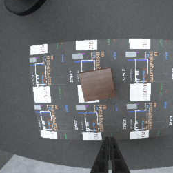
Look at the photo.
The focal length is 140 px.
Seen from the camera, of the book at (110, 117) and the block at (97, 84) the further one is the book.
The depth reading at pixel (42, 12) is 0.203 m.
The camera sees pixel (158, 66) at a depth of 0.166 m.
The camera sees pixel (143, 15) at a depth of 0.177 m.
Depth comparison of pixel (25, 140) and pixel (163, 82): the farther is pixel (25, 140).
